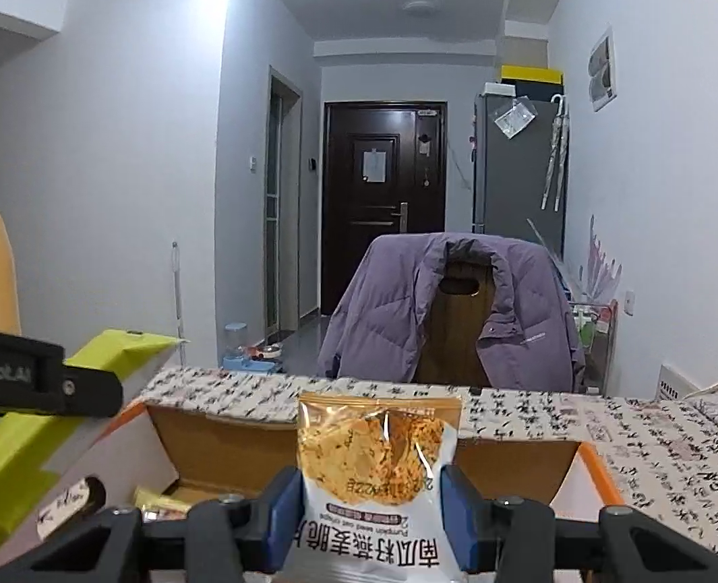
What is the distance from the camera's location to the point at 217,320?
9.241 ft

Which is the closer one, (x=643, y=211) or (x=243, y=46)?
(x=643, y=211)

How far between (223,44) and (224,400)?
8.744 feet

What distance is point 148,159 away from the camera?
2723mm

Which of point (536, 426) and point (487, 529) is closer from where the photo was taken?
point (487, 529)

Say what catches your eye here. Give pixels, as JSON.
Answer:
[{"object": "clear-and-white cracker packet", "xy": [380, 467]}]

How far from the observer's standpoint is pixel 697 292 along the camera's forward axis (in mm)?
1154

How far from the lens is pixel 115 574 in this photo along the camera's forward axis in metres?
0.060

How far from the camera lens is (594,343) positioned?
6.172 ft

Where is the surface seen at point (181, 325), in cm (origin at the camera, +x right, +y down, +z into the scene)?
(-103.8, 17.8, 281.7)

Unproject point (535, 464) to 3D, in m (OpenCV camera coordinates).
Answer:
(0.118, 0.113, 0.306)

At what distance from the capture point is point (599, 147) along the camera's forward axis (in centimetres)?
212.7

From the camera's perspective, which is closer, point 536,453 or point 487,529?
point 487,529

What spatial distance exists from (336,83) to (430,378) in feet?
13.470

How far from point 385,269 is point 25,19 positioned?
315.5 cm

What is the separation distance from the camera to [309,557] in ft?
0.377

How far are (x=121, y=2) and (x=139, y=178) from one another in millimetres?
1282

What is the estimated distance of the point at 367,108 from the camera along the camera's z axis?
462.1cm
